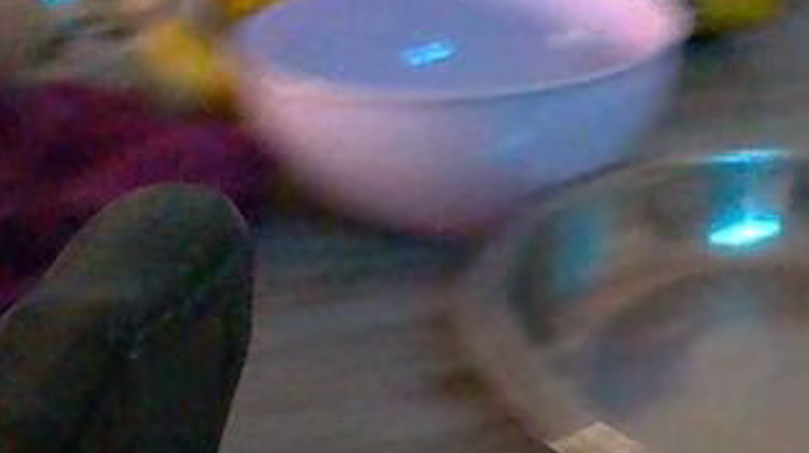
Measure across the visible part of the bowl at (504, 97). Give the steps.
True span ≈ 12.6 cm
Edge pixels: (253, 121), (673, 81)
Apparent span = sqrt((673 - 253)^2 + (121 - 81)^2) = 422 px
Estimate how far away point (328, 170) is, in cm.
30.0
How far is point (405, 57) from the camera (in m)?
0.374
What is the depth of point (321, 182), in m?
0.308
